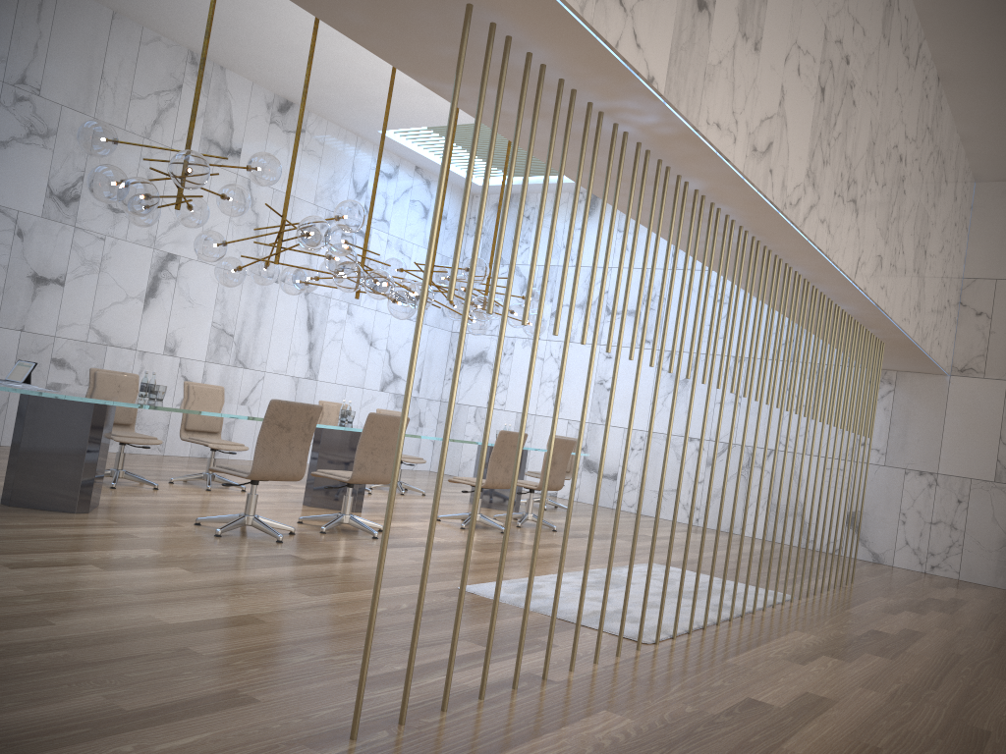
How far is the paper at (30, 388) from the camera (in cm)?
552.9
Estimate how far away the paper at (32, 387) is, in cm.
552.9
